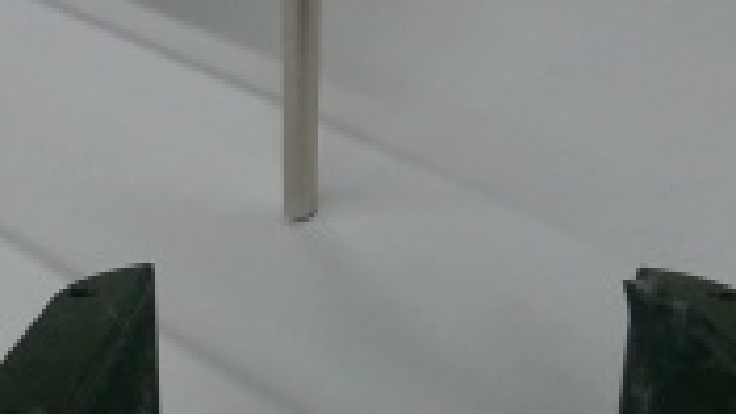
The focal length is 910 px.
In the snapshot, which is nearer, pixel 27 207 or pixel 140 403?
pixel 140 403

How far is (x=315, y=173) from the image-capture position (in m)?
0.164

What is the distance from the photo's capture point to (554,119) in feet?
0.599

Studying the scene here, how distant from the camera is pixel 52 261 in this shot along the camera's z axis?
0.168 meters

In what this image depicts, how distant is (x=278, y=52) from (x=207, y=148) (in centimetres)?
3.0

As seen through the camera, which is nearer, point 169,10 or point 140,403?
point 140,403

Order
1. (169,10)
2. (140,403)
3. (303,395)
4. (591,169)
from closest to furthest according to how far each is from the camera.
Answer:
(140,403), (303,395), (591,169), (169,10)

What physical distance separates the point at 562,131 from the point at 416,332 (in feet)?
0.177

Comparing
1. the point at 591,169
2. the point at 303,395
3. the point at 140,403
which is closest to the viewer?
the point at 140,403

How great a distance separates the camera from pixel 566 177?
173 mm

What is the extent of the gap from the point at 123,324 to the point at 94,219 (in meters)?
0.098

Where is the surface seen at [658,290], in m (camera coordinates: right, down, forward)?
(0.028, 0.008, 0.089)

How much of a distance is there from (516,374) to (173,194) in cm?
7.5

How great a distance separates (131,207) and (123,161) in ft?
0.041

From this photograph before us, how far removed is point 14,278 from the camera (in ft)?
0.544

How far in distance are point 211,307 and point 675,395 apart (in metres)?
0.093

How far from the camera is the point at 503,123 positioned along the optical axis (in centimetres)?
18.3

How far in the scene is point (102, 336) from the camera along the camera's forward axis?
3.06 inches

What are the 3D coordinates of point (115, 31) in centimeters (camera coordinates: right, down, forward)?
(-5.8, -4.0, 20.9)

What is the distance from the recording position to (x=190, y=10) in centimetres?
21.2

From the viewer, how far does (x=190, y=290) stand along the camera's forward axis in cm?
16.2

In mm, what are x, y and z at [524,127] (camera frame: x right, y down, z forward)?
(30, -15, 182)

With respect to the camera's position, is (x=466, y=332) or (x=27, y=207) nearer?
(x=466, y=332)
